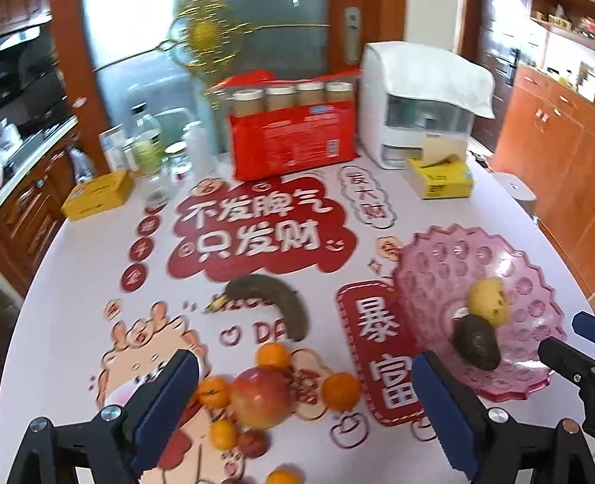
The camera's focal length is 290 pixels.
Verify: the surface at 515,179 has smaller depth from the camera than the surface at 295,475. Return a boolean. -> False
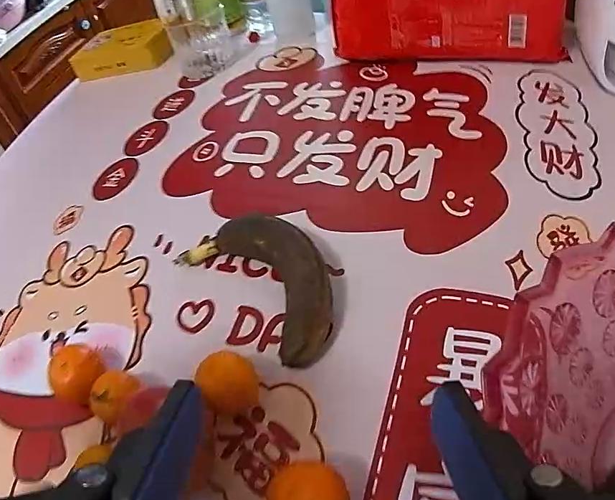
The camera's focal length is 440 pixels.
Verify: the surface at 552,158 has smaller depth from the camera than the surface at 524,21. Return a boolean. -> True
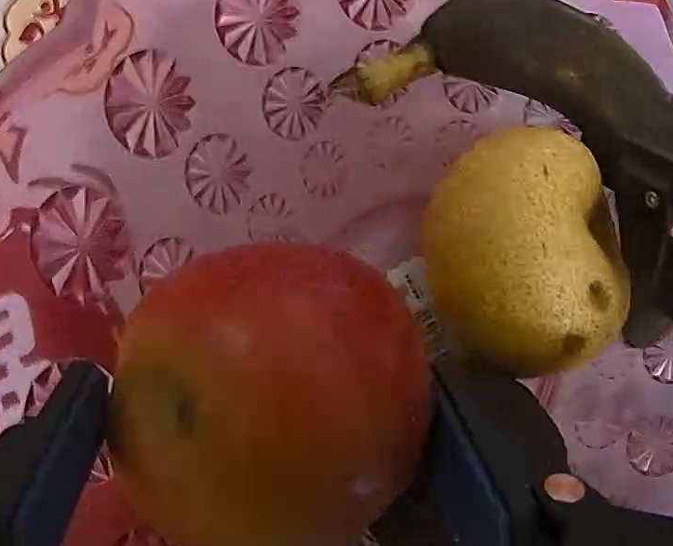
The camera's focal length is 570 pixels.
Verify: the surface at 100,242 has smaller depth from the camera than the surface at 262,205. Return a boolean. -> True
